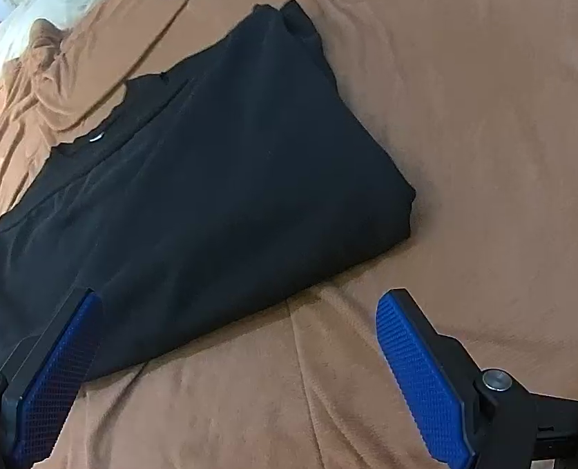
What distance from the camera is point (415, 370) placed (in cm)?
9.4

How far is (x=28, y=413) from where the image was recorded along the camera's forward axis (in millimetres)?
66

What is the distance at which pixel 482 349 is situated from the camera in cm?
22.6

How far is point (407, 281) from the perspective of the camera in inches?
10.72

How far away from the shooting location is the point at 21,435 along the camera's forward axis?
6.1 cm

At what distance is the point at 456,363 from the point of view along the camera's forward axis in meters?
0.09

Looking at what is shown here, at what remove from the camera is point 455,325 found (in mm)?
242

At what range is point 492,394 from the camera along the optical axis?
0.247ft

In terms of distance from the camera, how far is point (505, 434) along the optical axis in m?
0.07
